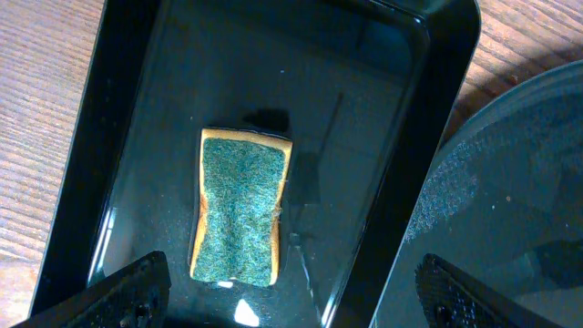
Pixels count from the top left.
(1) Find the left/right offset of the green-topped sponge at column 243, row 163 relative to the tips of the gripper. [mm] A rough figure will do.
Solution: left by 28 millimetres
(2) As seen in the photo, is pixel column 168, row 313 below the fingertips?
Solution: yes
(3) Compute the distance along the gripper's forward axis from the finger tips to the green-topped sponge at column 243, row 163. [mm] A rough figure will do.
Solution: 82 millimetres
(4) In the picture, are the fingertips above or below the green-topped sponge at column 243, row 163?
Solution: below
